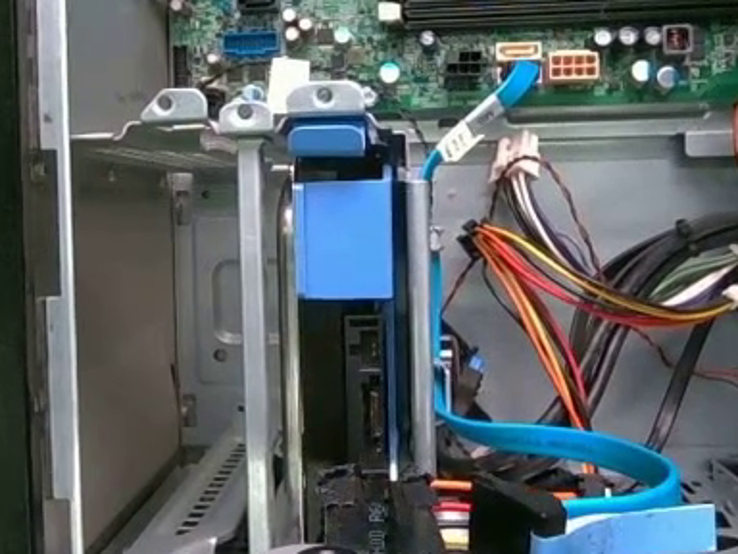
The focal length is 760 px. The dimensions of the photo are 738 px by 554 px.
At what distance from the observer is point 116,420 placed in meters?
0.246

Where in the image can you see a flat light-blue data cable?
(573, 445)

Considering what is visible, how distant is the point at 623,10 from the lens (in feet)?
0.958

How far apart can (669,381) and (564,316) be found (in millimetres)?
70

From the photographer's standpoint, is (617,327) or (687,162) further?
(687,162)

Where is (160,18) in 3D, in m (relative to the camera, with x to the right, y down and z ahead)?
(-0.084, -0.104, 0.294)

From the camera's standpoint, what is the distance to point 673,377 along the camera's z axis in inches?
12.32

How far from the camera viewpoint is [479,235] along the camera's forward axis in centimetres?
27.4

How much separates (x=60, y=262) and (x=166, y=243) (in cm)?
15.2

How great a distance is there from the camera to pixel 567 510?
129 millimetres

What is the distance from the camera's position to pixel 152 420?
0.285 m

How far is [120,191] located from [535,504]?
7.37 inches

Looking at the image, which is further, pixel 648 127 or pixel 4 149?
pixel 648 127

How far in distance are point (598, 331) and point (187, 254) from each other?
0.560 ft

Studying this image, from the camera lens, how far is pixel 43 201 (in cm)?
15.9

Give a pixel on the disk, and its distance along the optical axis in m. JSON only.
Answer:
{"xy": [366, 385], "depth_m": 0.176}

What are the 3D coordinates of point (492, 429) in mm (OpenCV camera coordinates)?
(35, 43, 221)

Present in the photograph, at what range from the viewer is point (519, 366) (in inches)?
12.79

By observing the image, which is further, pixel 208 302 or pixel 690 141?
pixel 208 302
